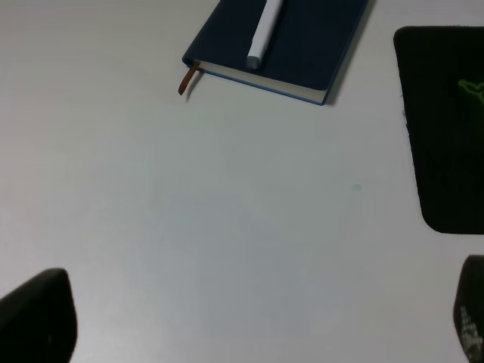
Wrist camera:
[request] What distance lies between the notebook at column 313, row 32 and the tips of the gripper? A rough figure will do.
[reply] 16 inches.
